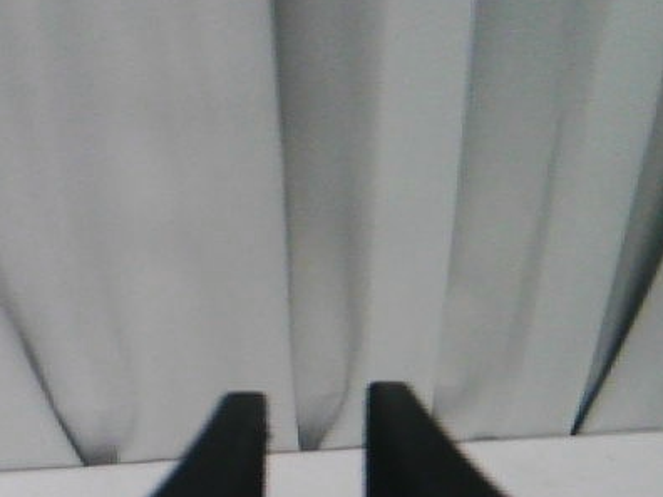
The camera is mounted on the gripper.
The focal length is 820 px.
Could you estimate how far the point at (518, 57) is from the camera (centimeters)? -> 45.9
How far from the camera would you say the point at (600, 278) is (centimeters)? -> 52.9
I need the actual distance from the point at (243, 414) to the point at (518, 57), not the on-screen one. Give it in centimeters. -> 38.9
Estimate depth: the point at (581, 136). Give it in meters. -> 0.469
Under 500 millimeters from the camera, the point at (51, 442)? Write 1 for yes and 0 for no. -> 0
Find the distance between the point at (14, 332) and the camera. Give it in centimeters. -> 55.0
